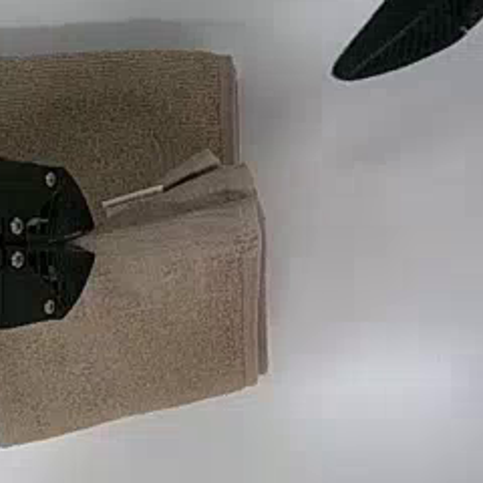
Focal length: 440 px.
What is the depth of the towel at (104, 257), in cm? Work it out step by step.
Actual size: about 21.0 cm
Endpoints: (75, 56), (127, 414)
Size in pixels = sqrt((127 - 75)^2 + (414 - 56)^2) = 362 px
Depth = focal length * actual size / size in pixels = 440 * 21.0 / 362 = 25.5 cm
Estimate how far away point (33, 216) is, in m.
0.166
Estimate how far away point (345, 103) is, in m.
0.305
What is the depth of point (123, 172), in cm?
25.5
